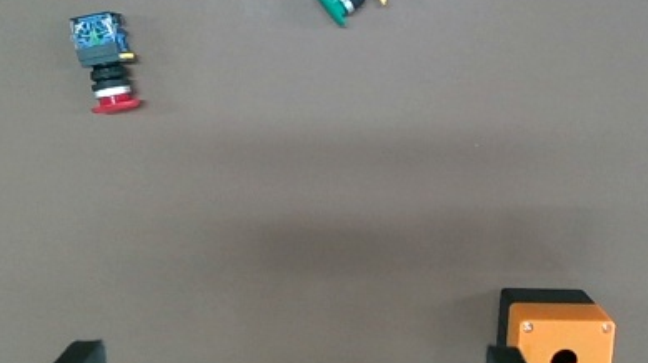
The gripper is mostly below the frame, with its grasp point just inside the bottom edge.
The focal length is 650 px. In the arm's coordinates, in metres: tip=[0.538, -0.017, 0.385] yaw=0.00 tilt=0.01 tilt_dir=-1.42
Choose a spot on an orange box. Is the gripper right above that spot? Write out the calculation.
Orange box: at (563, 333)
Spot straight below the gripper: (325, 135)
Offset right in the picture ≈ 0.187 m
Offset up in the picture ≈ -0.154 m
Picture right, in the arm's axes = (cos(yaw), sin(yaw)) = (cos(0.00), sin(0.00)) = (1.000, 0.000)
Picture up, in the arm's axes = (-sin(yaw), cos(yaw)) = (0.000, 1.000)
Move = offset right × picture right + offset up × picture up = 0.187 × (1.000, 0.000) + (-0.154) × (0.000, 1.000) = (0.187, -0.154) m
Target = tip + move = (0.538, -0.017) + (0.187, -0.154) = (0.725, -0.171) m
Distance to move = √(0.187² + (-0.154)²) = 0.242 m
Lined up (within 0.02 m)? 0.242 ≥ 0.02, so no
